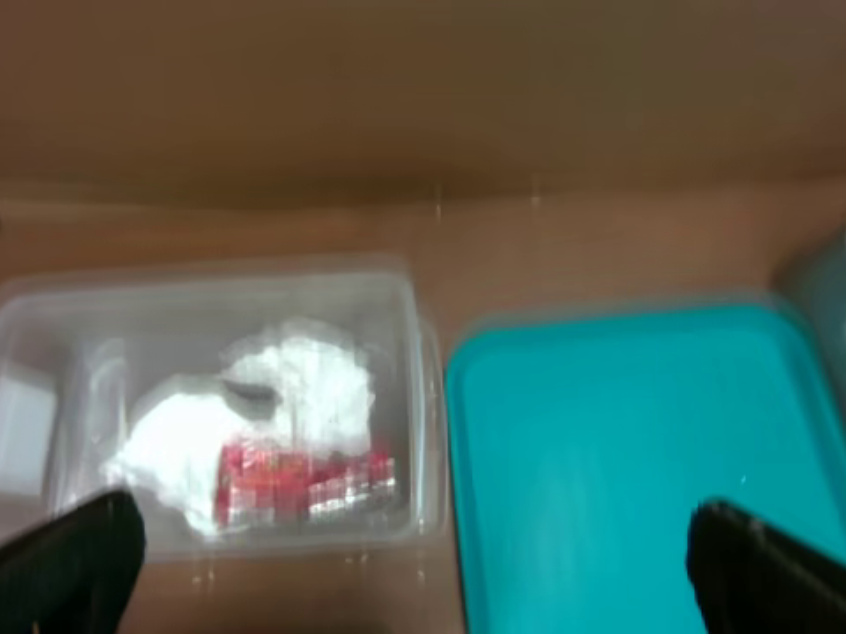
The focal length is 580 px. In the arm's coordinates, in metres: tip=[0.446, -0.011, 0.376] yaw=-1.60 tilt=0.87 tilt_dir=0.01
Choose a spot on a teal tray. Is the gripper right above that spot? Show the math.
Teal tray: at (633, 414)
Where the gripper would land: (434, 559)
Offset right in the image ≈ 0.165 m
Offset up in the image ≈ 0.112 m
Image right, in the arm's axes = (cos(yaw), sin(yaw)) = (cos(-1.60), sin(-1.60)) = (-0.029, -1.000)
Image up, in the arm's axes = (-sin(yaw), cos(yaw)) = (1.000, -0.029)
Move = offset right × image right + offset up × image up = 0.165 × (-0.029, -1.000) + 0.112 × (1.000, -0.029) = (0.107, -0.168) m
Goal = tip + move = (0.446, -0.011) + (0.107, -0.168) = (0.553, -0.179) m
Length of the move = √(0.107² + (-0.168)²) = 0.199 m
Lined up (within 0.02 m)? 0.199 ≥ 0.02, so no
